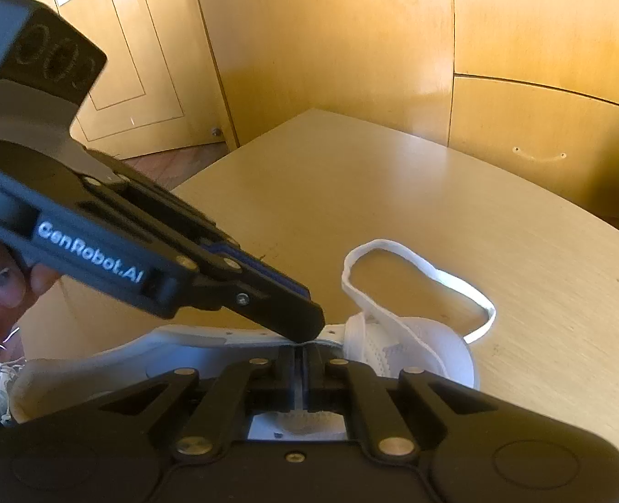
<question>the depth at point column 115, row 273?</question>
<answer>Maybe 9.1cm.</answer>
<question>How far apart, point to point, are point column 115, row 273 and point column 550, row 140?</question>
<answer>That's roughly 58.2cm.</answer>
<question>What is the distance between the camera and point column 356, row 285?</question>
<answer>About 29.7cm.</answer>
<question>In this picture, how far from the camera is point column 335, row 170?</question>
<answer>That's 43.2cm.</answer>
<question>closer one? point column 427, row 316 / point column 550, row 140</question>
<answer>Point column 427, row 316, by the look of it.</answer>
